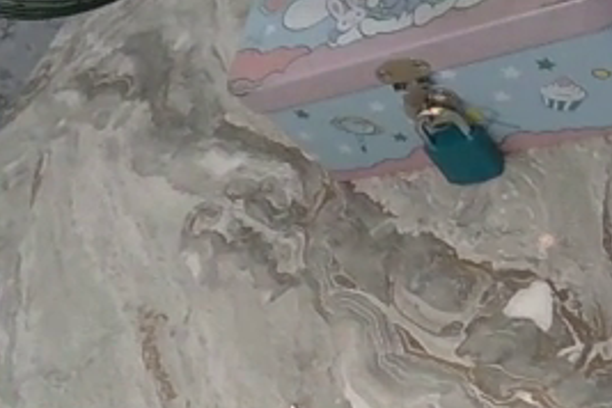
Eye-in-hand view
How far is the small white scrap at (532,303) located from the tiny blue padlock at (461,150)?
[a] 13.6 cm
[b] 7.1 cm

[b] 7.1 cm

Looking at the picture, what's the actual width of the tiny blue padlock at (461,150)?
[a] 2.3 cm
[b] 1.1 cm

[a] 2.3 cm

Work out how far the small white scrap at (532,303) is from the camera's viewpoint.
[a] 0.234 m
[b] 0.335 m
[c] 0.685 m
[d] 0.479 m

[b] 0.335 m

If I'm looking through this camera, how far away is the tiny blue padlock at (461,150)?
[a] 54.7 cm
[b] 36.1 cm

[b] 36.1 cm

